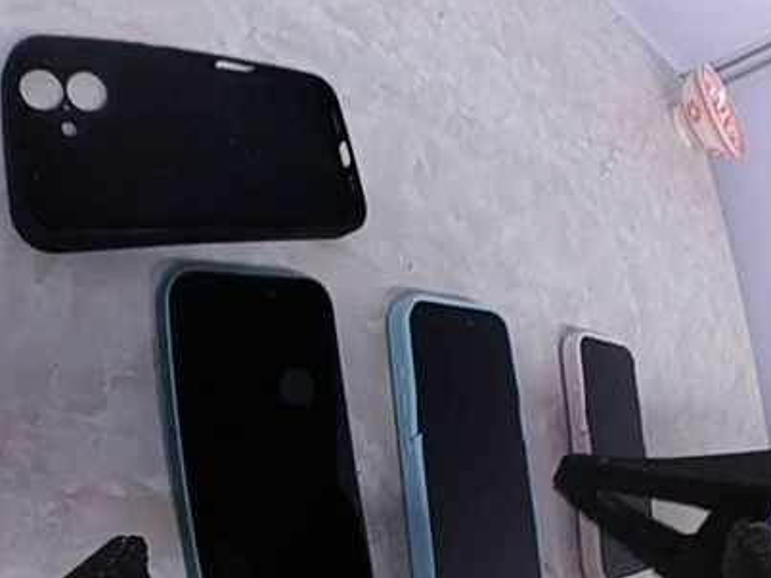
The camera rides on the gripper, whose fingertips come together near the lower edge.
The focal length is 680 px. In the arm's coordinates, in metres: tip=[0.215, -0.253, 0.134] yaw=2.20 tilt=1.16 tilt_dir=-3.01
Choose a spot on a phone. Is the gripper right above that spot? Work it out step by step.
Phone: pixel (257, 418)
Spot straight below the gripper: (116, 555)
Offset right in the image: about 0.044 m
Offset up in the image: about 0.052 m
Image right, in the arm's axes = (cos(yaw), sin(yaw)) = (cos(2.20), sin(2.20)) = (-0.589, 0.808)
Image up, in the arm's axes = (-sin(yaw), cos(yaw)) = (-0.808, -0.589)
Move = offset right * image right + offset up * image up = 0.044 * (-0.589, 0.808) + 0.052 * (-0.808, -0.589) = (-0.068, 0.005) m
Goal = tip + move = (0.215, -0.253) + (-0.068, 0.005) = (0.147, -0.248) m
Length of the move = sqrt((-0.068)^2 + 0.005^2) = 0.068 m
Lined up (within 0.02 m)? 0.068 >= 0.02, so no
